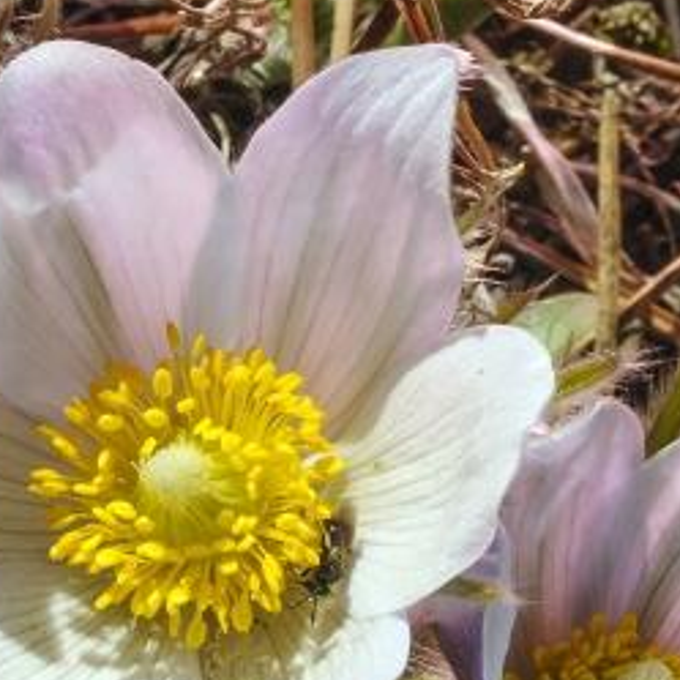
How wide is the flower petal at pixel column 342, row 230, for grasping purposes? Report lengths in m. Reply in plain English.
The estimated width of the flower petal at pixel column 342, row 230 is 0.014 m.
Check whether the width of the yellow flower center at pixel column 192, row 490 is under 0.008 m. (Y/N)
N.
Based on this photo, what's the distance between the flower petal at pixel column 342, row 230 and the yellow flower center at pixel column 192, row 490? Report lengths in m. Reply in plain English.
Measured in 3D, the distance from the flower petal at pixel column 342, row 230 to the yellow flower center at pixel column 192, row 490 is 0.019 m.
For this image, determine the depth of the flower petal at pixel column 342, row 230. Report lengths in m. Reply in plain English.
The flower petal at pixel column 342, row 230 is at a depth of 0.186 m.
